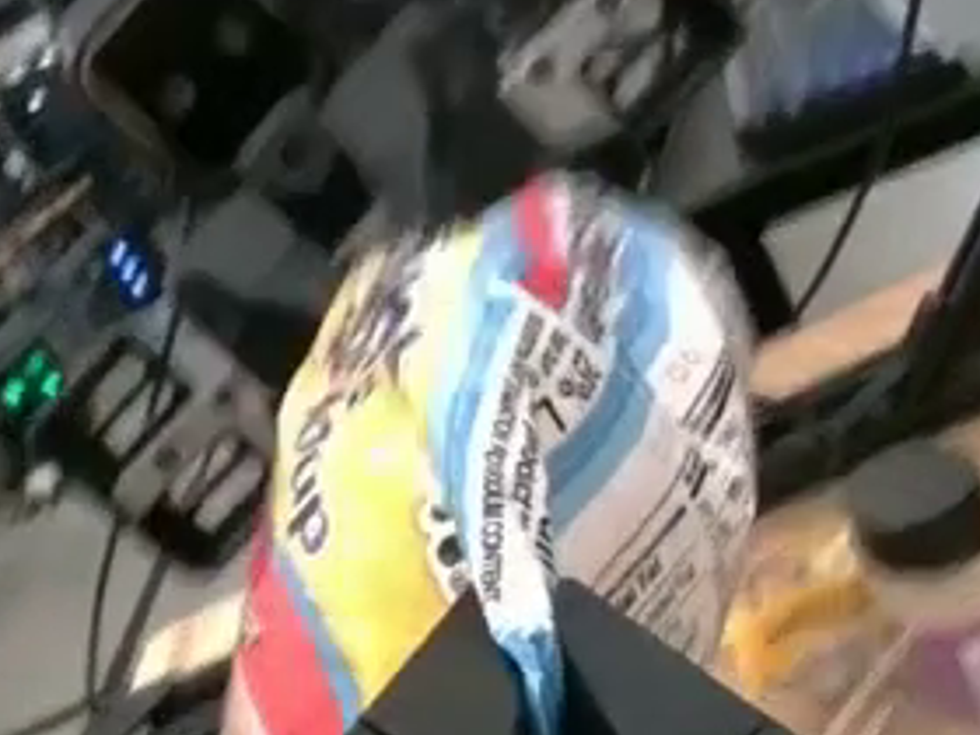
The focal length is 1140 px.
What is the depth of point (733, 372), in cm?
13.4
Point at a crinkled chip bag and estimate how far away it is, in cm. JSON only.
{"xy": [512, 456], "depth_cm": 11.0}
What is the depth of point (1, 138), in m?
5.03
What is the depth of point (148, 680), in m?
0.73
